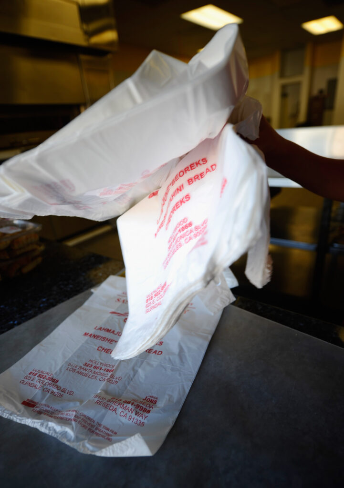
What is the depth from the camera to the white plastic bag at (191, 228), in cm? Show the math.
Edges: (228, 124), (114, 358)
Real size across the view ≈ 31.8 cm
Size in pixels = sqrt((228 - 114)^2 + (358 - 124)^2) = 260 px
Focal length ≈ 270 px
Depth = focal length * real size / size in pixels = 270 * 31.8 / 260 = 33.0 cm
